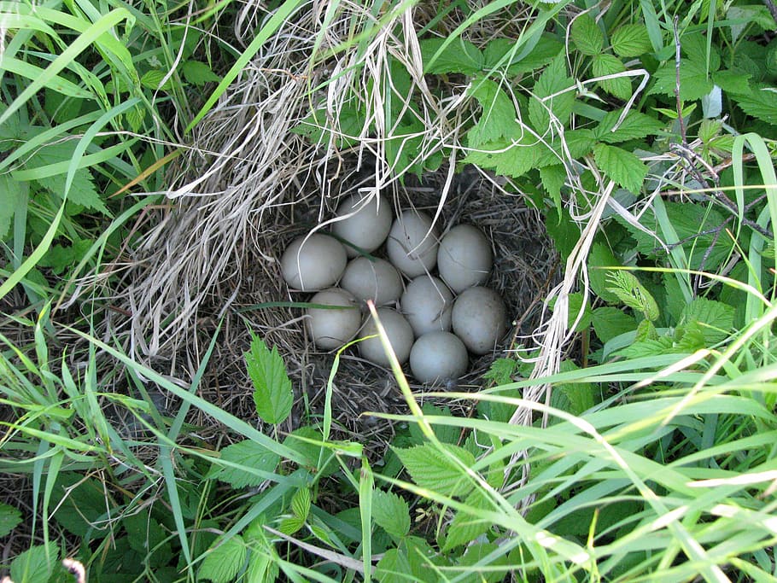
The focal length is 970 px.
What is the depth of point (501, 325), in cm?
75.1
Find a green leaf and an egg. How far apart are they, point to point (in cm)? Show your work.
Green leaf: at (269, 382), depth ≈ 59.4 cm
Egg: at (479, 318), depth ≈ 74.6 cm
Difference across the image ≈ 14.7 cm
Depth difference = 74.6 - 59.4 = 15.2 cm
Total distance = √(difference across the image² + depth difference²) = √(14.7² + 15.2²) = 21.1 cm
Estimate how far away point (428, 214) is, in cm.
79.3
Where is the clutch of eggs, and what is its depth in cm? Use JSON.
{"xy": [407, 304], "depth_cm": 78.5}
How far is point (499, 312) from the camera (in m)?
0.751
